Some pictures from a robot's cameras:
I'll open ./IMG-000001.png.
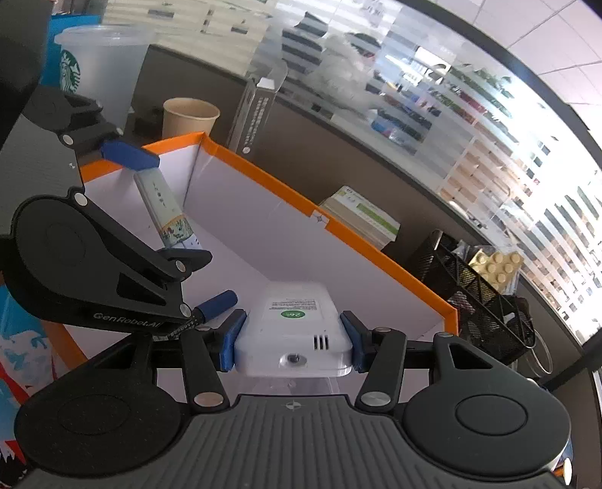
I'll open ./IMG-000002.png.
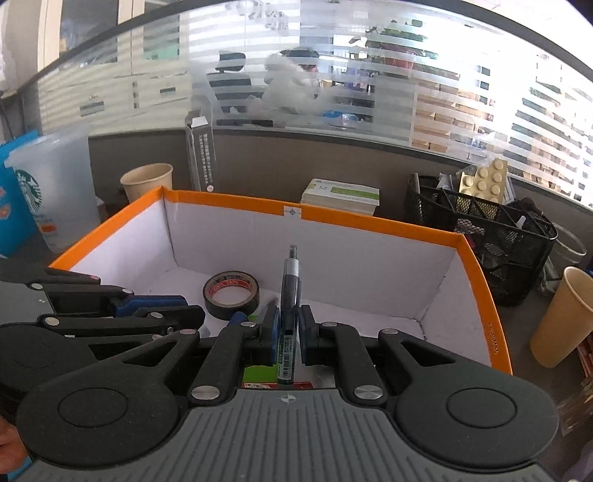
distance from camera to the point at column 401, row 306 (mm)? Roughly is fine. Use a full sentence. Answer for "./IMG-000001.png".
Looking through the camera, the point at column 401, row 306 is about 232 millimeters away.
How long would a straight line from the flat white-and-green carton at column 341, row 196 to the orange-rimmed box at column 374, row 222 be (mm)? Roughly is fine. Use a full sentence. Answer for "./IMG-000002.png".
The flat white-and-green carton at column 341, row 196 and the orange-rimmed box at column 374, row 222 are 128 millimeters apart.
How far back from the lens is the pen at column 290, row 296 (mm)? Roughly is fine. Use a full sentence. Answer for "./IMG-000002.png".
The z-distance from the camera to the pen at column 290, row 296 is 128 millimeters.
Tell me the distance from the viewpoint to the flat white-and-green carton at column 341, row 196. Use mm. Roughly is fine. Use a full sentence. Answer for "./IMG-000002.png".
The camera sees the flat white-and-green carton at column 341, row 196 at a depth of 328 millimeters.
